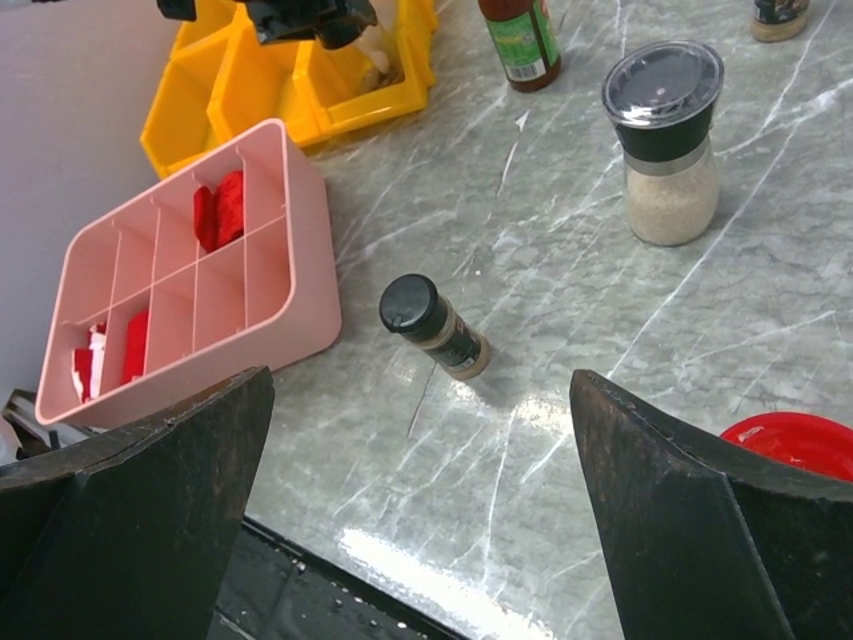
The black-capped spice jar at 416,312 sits 17.5 cm from the gripper's fingertips.
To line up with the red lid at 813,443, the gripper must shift right.
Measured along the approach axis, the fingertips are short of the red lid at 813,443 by 0.5 cm.
